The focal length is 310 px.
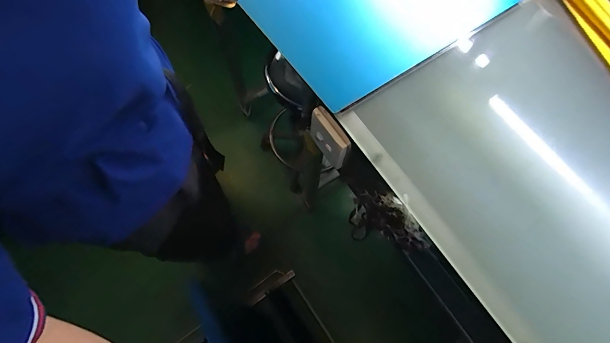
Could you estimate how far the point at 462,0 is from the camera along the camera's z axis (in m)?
0.686

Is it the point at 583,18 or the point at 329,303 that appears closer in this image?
the point at 583,18

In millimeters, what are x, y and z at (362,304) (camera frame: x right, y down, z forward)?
(228, 525, 1215)

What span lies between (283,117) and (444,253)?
2.935 ft

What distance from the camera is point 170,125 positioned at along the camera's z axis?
40.8cm

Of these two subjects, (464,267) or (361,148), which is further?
(361,148)

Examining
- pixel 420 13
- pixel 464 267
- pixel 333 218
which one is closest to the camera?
pixel 464 267

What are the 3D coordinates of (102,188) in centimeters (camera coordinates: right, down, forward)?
(-21.4, 1.8, 33.3)

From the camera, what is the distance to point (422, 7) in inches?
30.58

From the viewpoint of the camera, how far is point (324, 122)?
0.514 meters

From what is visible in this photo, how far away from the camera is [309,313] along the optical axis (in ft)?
2.973

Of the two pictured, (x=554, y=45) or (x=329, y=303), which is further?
(x=329, y=303)

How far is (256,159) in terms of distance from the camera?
137.3cm

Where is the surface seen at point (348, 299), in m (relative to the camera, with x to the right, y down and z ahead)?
(0.176, 0.515, 1.239)

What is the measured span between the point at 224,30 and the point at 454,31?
615 mm

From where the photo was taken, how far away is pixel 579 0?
0.554 metres

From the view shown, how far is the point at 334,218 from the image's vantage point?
1299 millimetres

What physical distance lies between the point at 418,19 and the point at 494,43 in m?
0.217

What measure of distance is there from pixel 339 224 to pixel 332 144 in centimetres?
82.2

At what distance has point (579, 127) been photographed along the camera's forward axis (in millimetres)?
648

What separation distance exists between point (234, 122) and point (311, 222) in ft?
1.787

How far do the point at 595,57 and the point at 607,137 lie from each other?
153 mm

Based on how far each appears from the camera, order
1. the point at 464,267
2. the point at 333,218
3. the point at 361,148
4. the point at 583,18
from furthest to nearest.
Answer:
the point at 333,218, the point at 583,18, the point at 361,148, the point at 464,267
